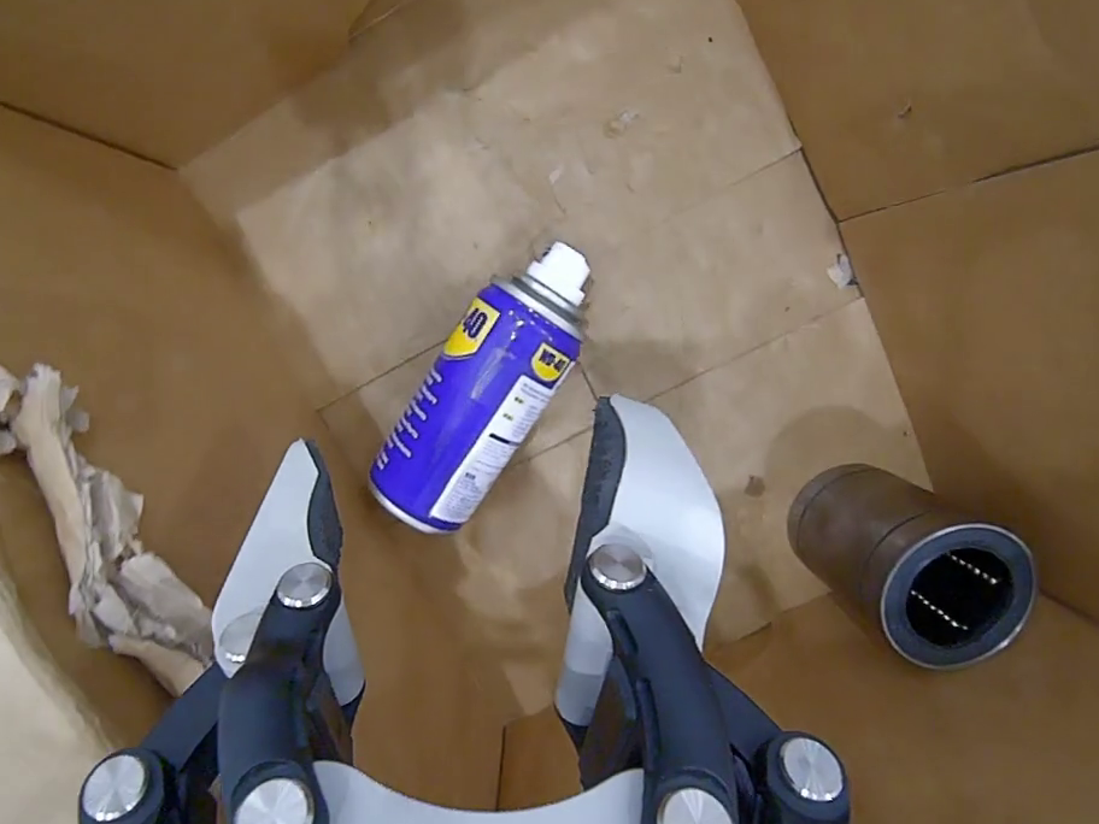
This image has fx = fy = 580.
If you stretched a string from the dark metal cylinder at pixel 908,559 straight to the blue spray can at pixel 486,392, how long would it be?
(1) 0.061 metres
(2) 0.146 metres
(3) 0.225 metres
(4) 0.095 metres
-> 2
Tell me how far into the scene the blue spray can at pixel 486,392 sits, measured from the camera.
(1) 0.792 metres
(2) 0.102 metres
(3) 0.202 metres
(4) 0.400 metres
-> 3
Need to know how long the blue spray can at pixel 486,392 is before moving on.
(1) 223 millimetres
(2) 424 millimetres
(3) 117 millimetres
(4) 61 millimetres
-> 3
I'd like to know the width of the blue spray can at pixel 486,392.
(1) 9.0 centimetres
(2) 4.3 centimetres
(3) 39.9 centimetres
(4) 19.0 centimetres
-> 2
